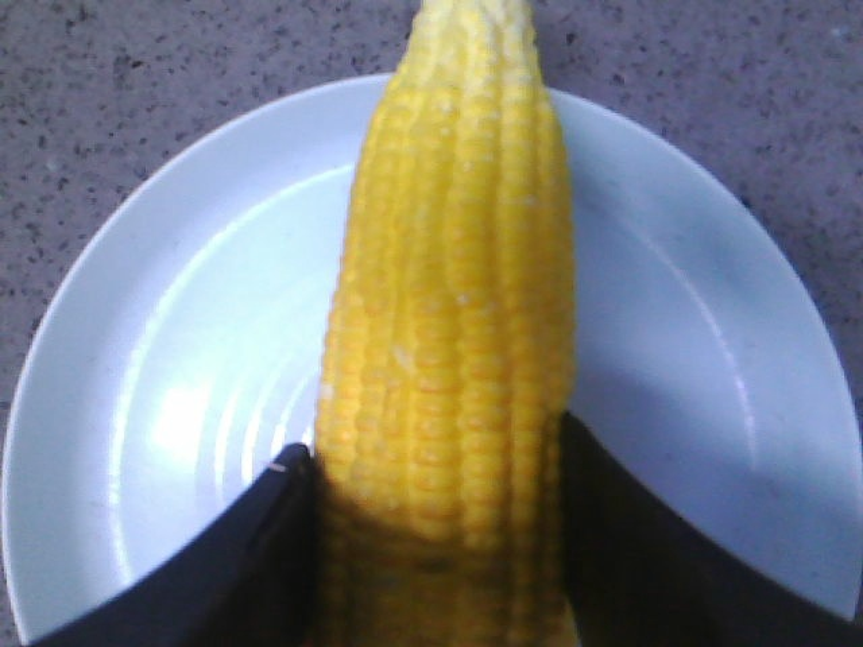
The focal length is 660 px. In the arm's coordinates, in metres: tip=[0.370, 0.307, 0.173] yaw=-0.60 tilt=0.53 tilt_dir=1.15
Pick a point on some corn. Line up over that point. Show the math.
Corn: at (453, 365)
Spot straight below the gripper: (444, 490)
Gap right in the image ≈ 0.004 m
Gap up in the image ≈ 0.019 m
Image right, in the arm's axes = (cos(yaw), sin(yaw)) = (cos(-0.60), sin(-0.60)) = (0.825, -0.565)
Image up, in the arm's axes = (-sin(yaw), cos(yaw)) = (0.565, 0.825)
Move = gap right · image right + gap up · image up = 0.004 · (0.825, -0.565) + 0.019 · (0.565, 0.825) = (0.014, 0.013) m
Target = tip + move = (0.370, 0.307) + (0.014, 0.013) = (0.384, 0.320) m
Length of the move = √(0.014² + 0.013²) = 0.019 m
Lined up before moving (within 0.02 m)? 0.019 < 0.02, so yes
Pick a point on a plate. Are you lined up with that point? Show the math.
Plate: at (162, 403)
Spot straight below the gripper: (444, 490)
Gap right in the image ≈ -0.073 m
Gap up in the image ≈ 0.017 m
Image right, in the arm's axes = (cos(yaw), sin(yaw)) = (cos(-0.60), sin(-0.60)) = (0.825, -0.565)
Image up, in the arm's axes = (-sin(yaw), cos(yaw)) = (0.565, 0.825)
Move = gap right · image right + gap up · image up = -0.073 · (0.825, -0.565) + 0.017 · (0.565, 0.825) = (-0.051, 0.055) m
Target = tip + move = (0.370, 0.307) + (-0.051, 0.055) = (0.319, 0.362) m
Length of the move = √((-0.051)² + 0.055²) = 0.075 m
Lined up (within 0.02 m)? 0.075 ≥ 0.02, so no
